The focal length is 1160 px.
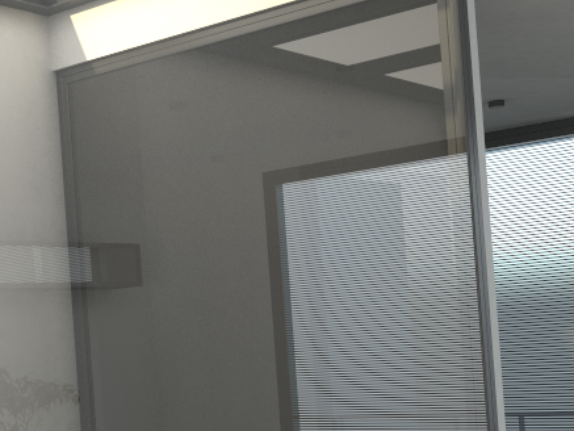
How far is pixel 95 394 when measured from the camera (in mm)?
2163

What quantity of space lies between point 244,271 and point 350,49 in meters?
0.78

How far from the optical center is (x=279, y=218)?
2.73 metres

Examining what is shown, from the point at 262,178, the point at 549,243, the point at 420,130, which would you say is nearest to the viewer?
the point at 262,178

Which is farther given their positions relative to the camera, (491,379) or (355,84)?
(491,379)

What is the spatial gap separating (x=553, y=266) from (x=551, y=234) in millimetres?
186

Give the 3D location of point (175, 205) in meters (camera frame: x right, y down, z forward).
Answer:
(-0.23, -0.02, 2.43)

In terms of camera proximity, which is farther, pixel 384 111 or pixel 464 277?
pixel 464 277

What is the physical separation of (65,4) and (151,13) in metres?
0.25

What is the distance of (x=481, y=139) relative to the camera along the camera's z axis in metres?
3.67

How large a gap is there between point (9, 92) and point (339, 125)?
1114mm

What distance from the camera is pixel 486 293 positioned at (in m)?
3.59

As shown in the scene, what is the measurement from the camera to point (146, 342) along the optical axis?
7.54 feet

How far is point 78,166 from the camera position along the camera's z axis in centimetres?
220

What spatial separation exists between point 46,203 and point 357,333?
1092mm

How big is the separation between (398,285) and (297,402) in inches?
22.9

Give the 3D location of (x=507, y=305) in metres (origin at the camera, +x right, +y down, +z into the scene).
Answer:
(1.32, 0.55, 7.13)

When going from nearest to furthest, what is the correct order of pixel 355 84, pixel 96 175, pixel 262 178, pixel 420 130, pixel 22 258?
pixel 22 258 → pixel 96 175 → pixel 262 178 → pixel 355 84 → pixel 420 130

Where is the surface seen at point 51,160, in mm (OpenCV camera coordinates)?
(-435, -102, 2147)

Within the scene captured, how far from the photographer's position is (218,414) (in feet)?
8.08

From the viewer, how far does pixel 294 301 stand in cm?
275

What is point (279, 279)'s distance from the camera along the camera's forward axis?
2705 millimetres

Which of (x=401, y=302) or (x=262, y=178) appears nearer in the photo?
(x=262, y=178)
